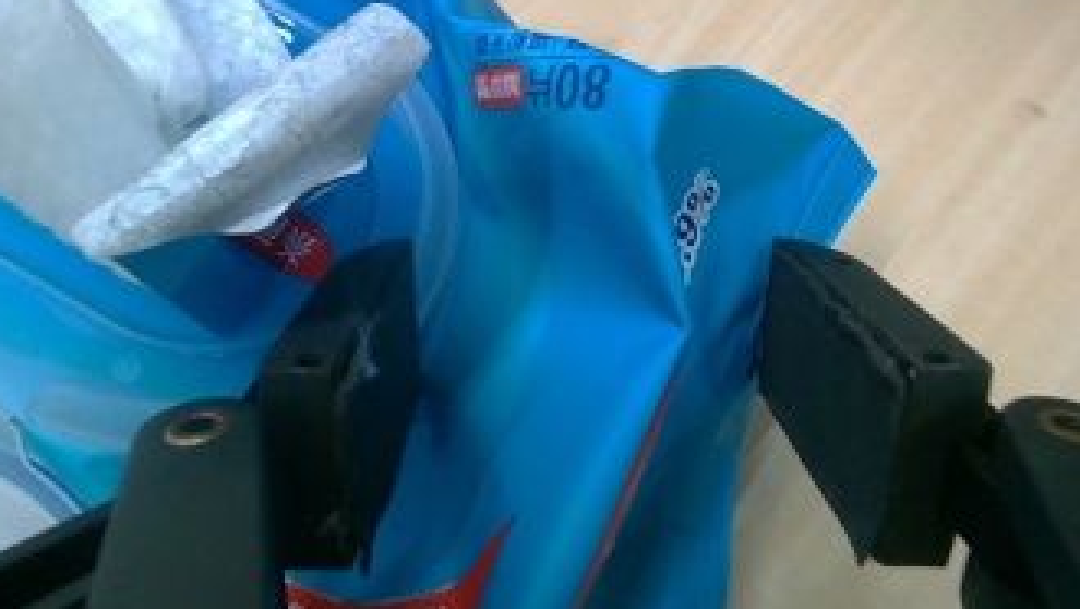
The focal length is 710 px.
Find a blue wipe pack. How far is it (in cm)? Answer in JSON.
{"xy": [594, 184], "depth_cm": 9.0}
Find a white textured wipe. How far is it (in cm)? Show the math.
Position in the image: (289, 139)
Edges: (229, 111), (293, 198)
Apparent size = sqrt((293 - 229)^2 + (198 - 111)^2) = 108 px
Real size: about 1.1 cm
Depth = focal length * real size / apparent size = 710 * 1.1 / 108 = 7.2 cm
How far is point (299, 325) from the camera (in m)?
0.08
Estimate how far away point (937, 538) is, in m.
0.07
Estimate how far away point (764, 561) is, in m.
0.12
